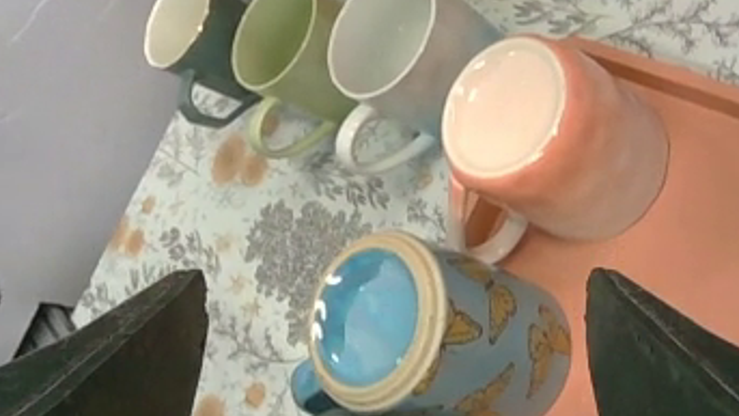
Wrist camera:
The gripper needs to line up with the pink mug located at (x=552, y=139); what side-to-side move does that take (cm)? Roughly is fine.
Answer: right 7 cm
Robot, how far are your fingertips from the blue mug located at (x=427, y=333) (cm)? Roughly is fine.
Answer: 22 cm
How far ahead along the tool axis is the pink mug located at (x=552, y=139) from the TCP (cm)? Roughly is fine.
Answer: 18 cm
